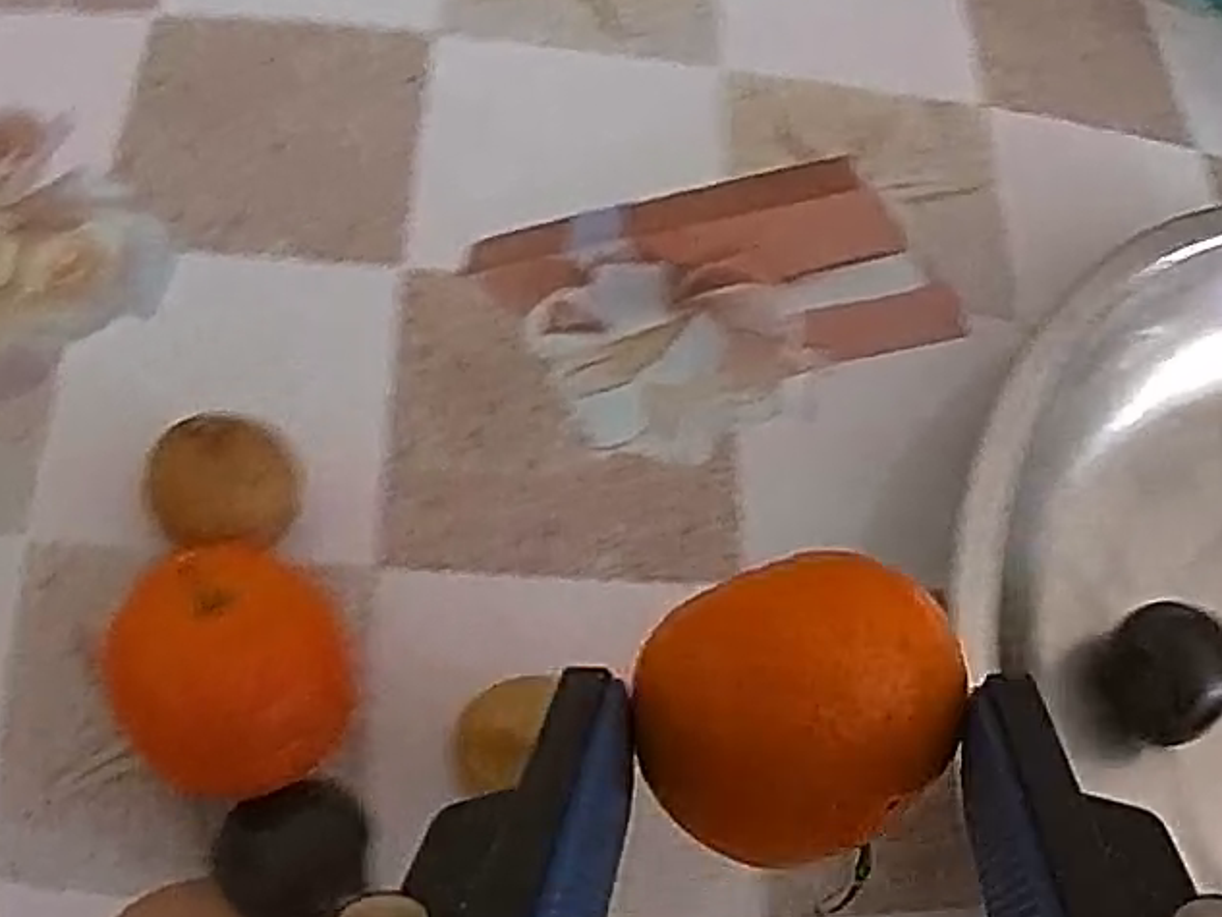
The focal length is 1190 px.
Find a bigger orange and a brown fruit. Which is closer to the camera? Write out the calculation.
Bigger orange: at (800, 697), depth ≈ 11.4 cm
Brown fruit: at (221, 479), depth ≈ 17.6 cm
Depths: 11.4 < 17.6
Closer to the camera: bigger orange
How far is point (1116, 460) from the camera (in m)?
0.249
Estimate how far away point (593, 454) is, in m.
0.220
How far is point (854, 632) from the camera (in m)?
0.118
